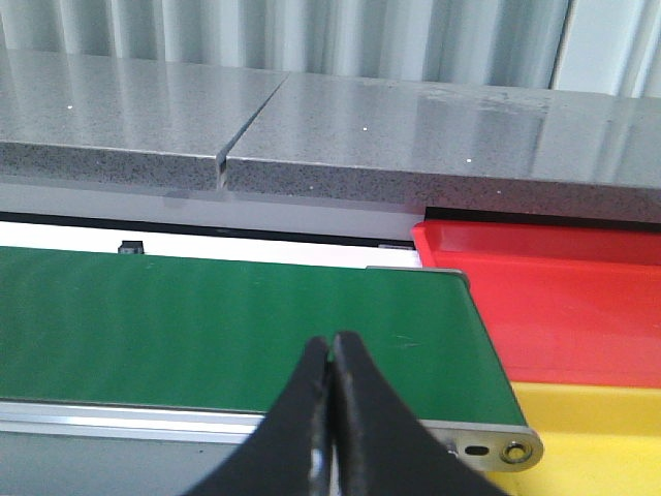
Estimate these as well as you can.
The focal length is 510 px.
the red tray at (559,310) distance from lens ... 48 cm
the yellow tray at (588,440) distance from lens ... 34 cm
the point at (321,353) distance from lens ... 10 cm
the point at (471,339) distance from lens ... 31 cm
the point at (41,313) distance from lens ... 31 cm
the point at (221,437) distance from lens ... 25 cm
